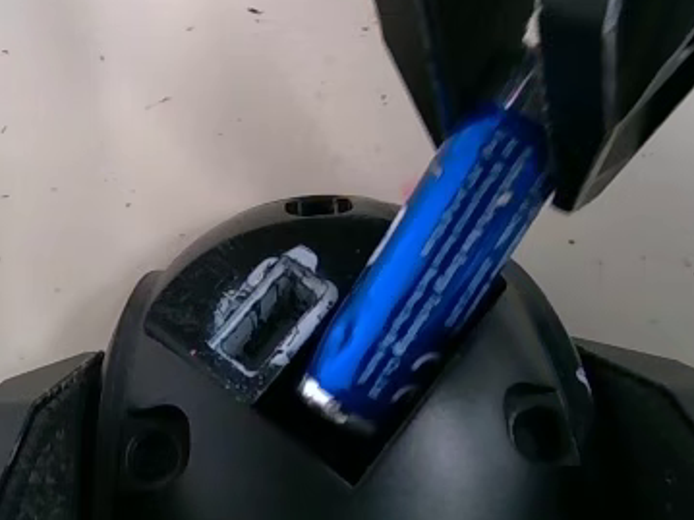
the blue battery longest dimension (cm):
3.9
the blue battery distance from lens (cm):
8.3
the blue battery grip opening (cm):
1.3
